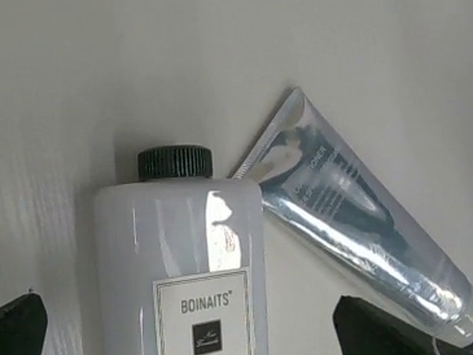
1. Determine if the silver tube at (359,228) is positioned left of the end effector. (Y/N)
N
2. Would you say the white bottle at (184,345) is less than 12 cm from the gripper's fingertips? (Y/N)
Y
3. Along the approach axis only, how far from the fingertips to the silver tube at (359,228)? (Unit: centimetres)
12.5
